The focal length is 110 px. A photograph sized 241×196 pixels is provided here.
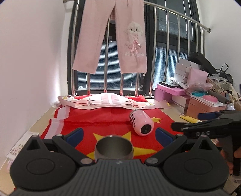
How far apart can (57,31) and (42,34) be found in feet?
0.839

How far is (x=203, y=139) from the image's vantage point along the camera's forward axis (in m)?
0.074

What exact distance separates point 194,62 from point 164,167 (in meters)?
1.064

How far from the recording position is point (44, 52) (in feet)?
1.695

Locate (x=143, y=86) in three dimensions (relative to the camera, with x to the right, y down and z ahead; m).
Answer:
(0.219, -0.128, 1.032)

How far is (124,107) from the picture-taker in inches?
26.50

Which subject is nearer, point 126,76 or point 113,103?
point 113,103

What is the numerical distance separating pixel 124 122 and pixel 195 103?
42.9 cm

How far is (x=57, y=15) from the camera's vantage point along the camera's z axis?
21.59 inches

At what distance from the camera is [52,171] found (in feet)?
0.141

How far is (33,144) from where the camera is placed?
0.070 metres

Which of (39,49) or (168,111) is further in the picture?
(168,111)

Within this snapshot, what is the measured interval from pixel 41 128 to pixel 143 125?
46.2 cm

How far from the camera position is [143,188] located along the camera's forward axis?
3.8 cm

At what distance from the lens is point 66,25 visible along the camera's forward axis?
737 millimetres

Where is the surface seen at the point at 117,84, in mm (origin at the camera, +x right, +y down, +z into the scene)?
(-22, -133, 953)

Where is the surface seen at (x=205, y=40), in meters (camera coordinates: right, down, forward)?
(1.023, -0.714, 0.905)

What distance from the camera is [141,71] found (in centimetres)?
80.2

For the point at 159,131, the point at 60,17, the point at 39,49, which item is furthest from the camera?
the point at 60,17

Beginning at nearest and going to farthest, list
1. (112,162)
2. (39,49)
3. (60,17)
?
(112,162)
(39,49)
(60,17)

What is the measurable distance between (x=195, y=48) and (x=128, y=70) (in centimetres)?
84.6

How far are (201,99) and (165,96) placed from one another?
1.127 feet

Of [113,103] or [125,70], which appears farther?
[125,70]
